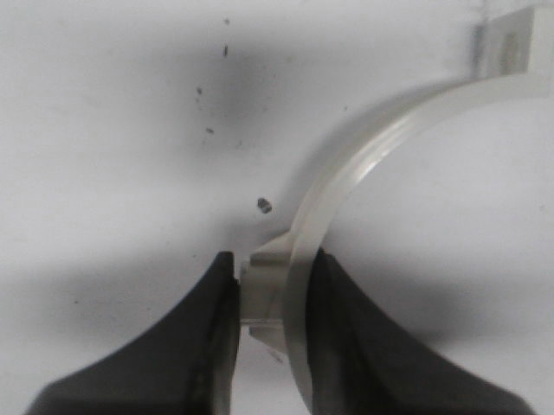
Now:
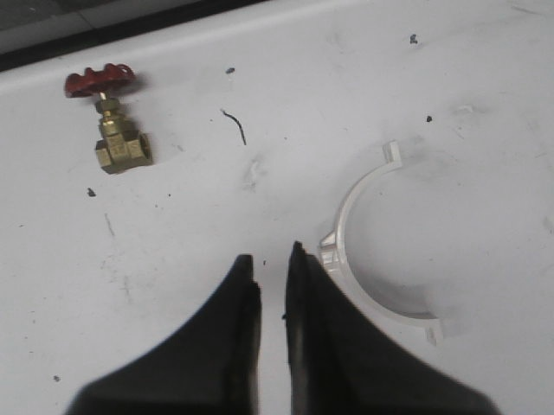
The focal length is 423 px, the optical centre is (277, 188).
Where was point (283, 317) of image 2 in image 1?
out of view
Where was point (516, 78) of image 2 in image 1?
out of view
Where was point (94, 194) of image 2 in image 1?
out of view
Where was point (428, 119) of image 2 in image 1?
out of view
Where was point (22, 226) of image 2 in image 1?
out of view
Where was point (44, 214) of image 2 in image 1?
out of view
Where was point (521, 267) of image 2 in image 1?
out of view
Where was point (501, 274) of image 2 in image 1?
out of view
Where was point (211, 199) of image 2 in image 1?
out of view
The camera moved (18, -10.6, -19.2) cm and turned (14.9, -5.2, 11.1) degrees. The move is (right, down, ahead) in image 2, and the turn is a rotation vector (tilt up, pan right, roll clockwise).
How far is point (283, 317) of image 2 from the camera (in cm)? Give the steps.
Same point in image 1: out of view, so can't triangulate
Depth ≈ 31.8 cm
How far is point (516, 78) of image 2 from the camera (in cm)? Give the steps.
Same point in image 1: out of view, so can't triangulate
Depth ≈ 33.4 cm
